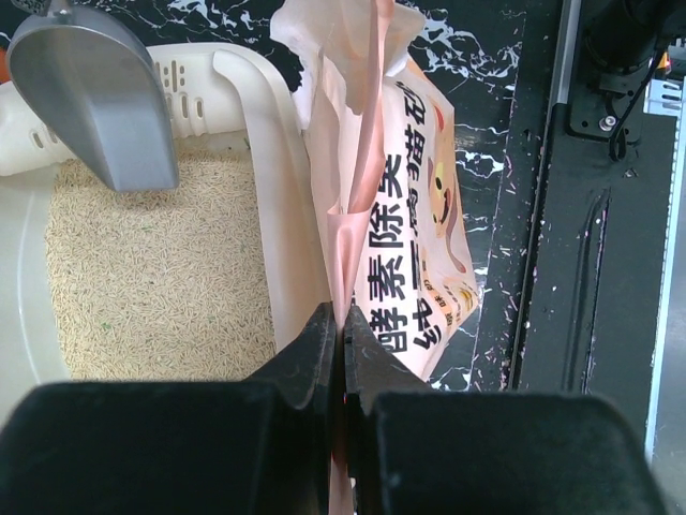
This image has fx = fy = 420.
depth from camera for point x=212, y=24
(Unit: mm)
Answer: About 433 millimetres
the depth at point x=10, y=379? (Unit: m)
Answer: About 0.338 metres
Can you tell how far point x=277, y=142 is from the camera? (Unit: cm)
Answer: About 30.3 centimetres
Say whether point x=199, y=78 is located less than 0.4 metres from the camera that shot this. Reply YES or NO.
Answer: YES
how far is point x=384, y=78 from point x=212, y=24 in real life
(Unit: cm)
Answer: About 30.4 centimetres
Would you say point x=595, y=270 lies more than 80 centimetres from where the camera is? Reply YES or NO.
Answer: NO
